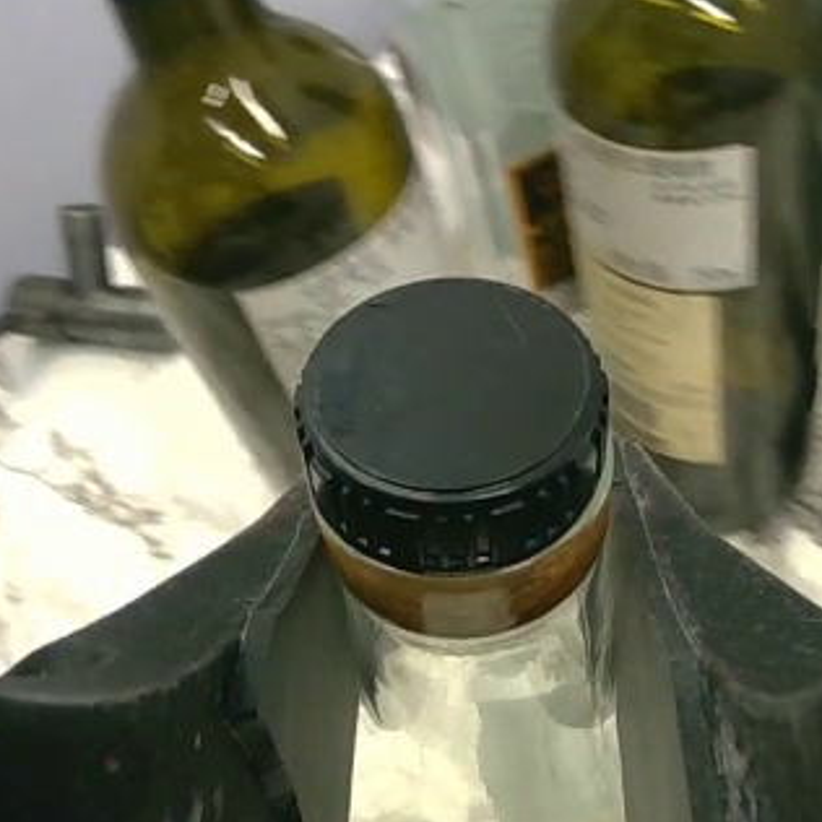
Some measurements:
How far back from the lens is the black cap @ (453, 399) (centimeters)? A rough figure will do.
About 10 cm.
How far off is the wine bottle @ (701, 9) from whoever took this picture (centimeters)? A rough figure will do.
About 22 cm.
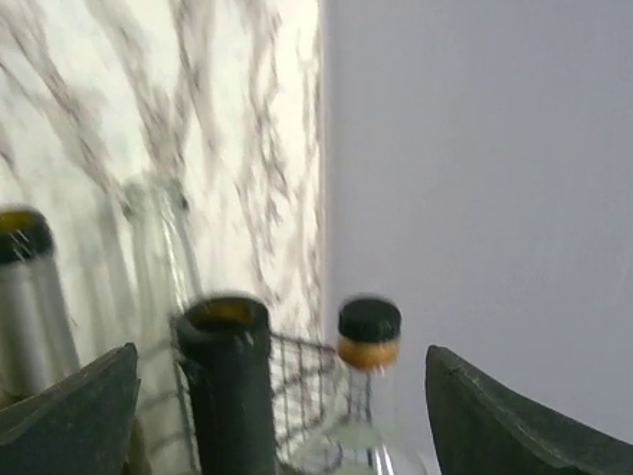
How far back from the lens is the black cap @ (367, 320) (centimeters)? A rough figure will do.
About 25 cm.
